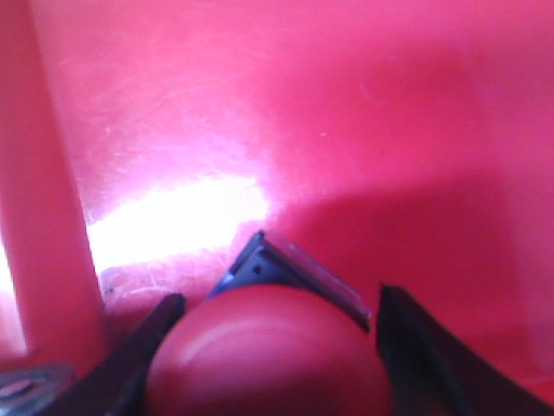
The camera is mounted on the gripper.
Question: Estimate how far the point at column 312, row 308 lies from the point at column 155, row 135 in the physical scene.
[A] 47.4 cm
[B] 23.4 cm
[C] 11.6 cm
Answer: [C] 11.6 cm

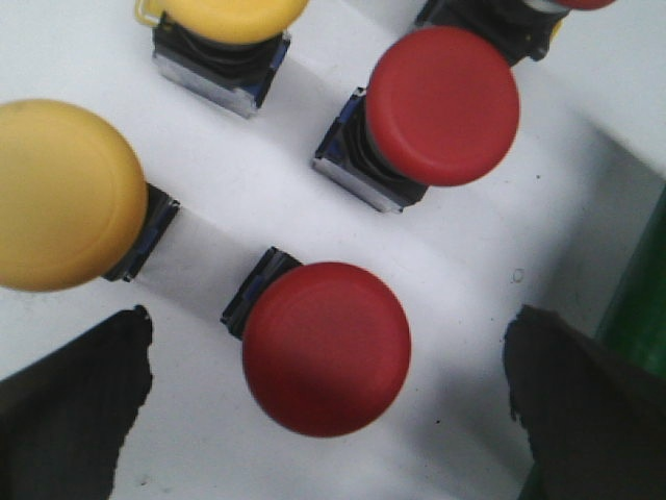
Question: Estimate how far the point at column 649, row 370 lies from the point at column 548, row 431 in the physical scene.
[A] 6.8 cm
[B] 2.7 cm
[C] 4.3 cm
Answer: [A] 6.8 cm

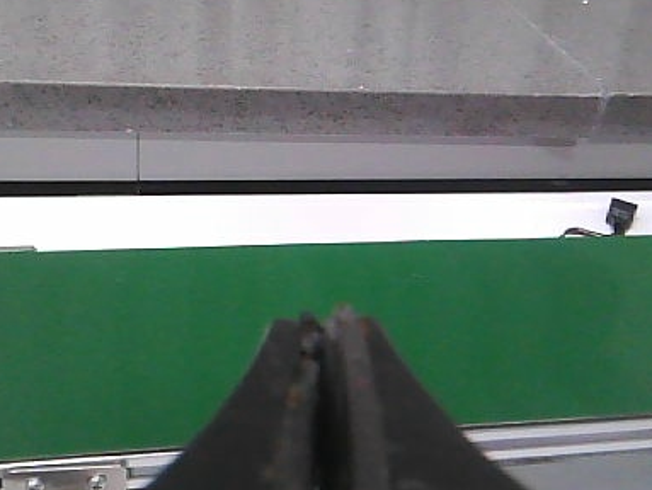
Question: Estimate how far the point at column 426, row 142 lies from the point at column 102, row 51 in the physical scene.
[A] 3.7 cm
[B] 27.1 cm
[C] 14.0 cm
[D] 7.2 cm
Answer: [B] 27.1 cm

